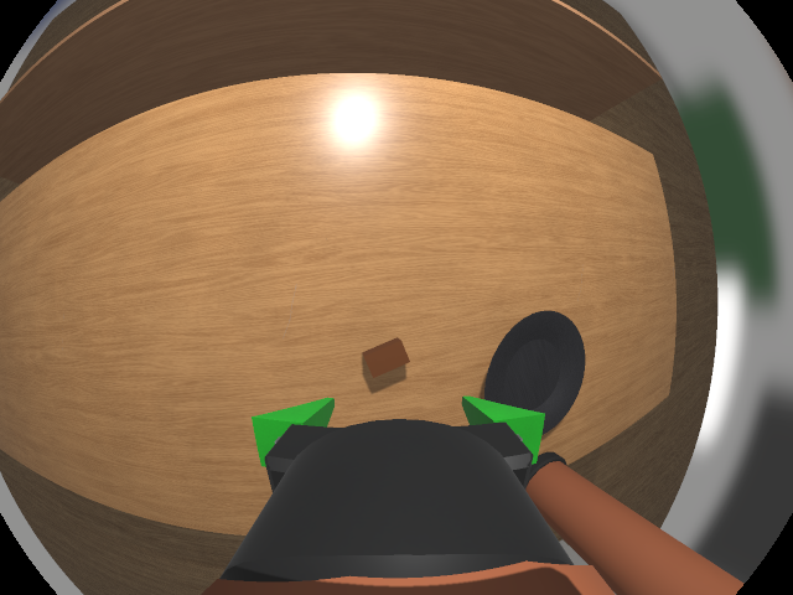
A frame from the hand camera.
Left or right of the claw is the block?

left

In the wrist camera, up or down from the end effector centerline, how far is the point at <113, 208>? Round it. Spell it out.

up by seven inches

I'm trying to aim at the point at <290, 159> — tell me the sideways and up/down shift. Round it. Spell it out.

left by four inches; up by eight inches

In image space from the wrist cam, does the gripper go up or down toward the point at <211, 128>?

up

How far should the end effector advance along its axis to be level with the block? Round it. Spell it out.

four inches

